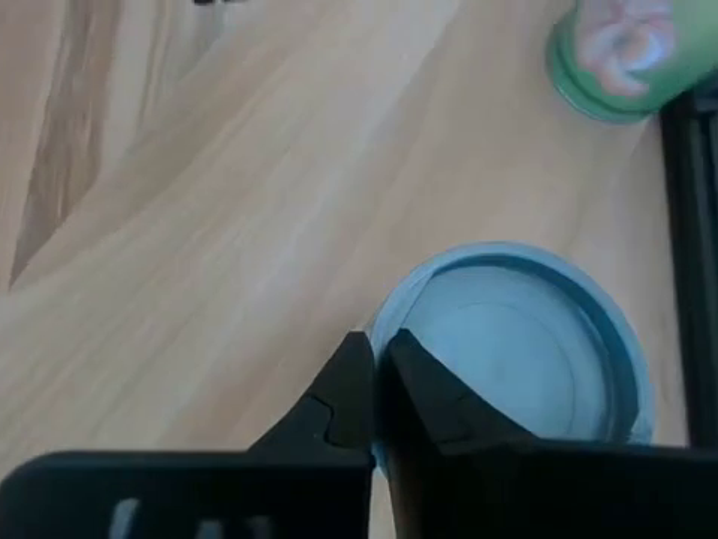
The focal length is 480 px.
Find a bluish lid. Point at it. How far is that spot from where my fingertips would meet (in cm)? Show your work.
Where the fingertips would meet: at (368, 354), depth ≈ 10.9 cm
Bluish lid: at (504, 312), depth ≈ 11.4 cm
Ahead = object depth - fingertip depth = 11.4 - 10.9 = 0.5 cm
Right of the fingertips ≈ 3.3 cm
Down from the fingertips ≈ -0.9 cm
Total distance = √(ahead² + right² + down²) = √(0.5² + 3.3² + (-0.9)²) = 3.5 cm
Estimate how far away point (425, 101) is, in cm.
22.1
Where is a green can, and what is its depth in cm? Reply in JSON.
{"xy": [634, 50], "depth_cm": 20.9}
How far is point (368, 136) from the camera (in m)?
0.214
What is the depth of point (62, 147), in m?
0.249
